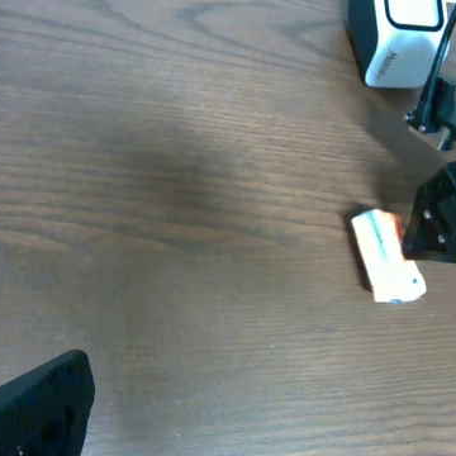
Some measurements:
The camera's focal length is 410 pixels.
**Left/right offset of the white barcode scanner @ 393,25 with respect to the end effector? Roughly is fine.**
10 cm to the right

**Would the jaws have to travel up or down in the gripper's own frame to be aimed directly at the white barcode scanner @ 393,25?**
up

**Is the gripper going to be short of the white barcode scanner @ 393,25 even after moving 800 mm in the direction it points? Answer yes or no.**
no

